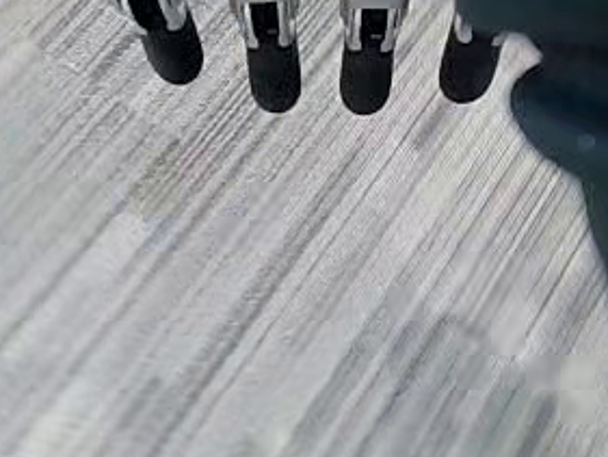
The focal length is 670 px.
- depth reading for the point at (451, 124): 0.626 meters
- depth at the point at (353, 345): 0.561 meters
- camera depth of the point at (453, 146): 0.618 meters
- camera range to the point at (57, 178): 0.615 meters
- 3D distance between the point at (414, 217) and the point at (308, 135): 0.125 meters
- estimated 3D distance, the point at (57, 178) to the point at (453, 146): 0.362 meters
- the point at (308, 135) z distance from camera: 0.625 meters
